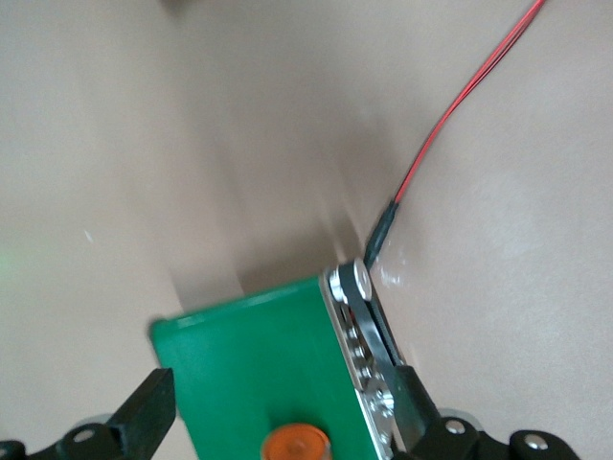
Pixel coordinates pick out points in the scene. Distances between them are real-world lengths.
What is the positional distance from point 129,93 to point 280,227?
188mm

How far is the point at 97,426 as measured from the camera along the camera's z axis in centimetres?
10.7

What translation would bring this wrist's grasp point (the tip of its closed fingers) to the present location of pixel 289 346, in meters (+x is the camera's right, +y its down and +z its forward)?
(-0.003, 0.015, 0.092)

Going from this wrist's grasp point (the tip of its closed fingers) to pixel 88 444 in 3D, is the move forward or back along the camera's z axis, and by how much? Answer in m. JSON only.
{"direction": "back", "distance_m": 0.066}

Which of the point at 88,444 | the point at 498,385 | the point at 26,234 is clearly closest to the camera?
the point at 88,444

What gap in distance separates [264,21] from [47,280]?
1.182 ft

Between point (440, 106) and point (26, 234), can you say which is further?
point (26, 234)

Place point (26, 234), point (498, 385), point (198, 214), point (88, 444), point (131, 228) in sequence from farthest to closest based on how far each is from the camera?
point (26, 234) → point (131, 228) → point (198, 214) → point (498, 385) → point (88, 444)

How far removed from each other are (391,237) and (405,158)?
0.199 ft

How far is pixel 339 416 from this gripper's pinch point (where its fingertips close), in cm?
11.3

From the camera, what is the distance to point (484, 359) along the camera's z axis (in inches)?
11.16

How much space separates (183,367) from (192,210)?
0.137 m

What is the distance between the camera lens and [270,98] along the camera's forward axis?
299mm

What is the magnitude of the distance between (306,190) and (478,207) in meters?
0.130

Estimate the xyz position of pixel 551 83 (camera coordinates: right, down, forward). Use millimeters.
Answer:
(158, -98, 240)

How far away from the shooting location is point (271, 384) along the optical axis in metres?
0.265

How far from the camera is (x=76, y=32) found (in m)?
0.344

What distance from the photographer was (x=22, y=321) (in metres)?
0.436

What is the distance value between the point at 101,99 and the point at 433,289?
0.345 metres

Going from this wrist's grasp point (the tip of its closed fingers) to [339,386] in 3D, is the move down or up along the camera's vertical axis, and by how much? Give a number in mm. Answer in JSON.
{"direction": "down", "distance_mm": 41}

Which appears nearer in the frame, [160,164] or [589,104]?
[589,104]

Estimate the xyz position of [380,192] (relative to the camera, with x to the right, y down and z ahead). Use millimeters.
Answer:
(55, -32, 286)

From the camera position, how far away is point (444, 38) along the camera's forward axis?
0.254 m

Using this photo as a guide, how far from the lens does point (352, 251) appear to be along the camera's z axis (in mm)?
301

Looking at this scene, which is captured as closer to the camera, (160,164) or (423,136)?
(423,136)

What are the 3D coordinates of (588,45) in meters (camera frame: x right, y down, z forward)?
(0.175, -0.118, 0.231)

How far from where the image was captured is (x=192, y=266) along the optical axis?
351 millimetres
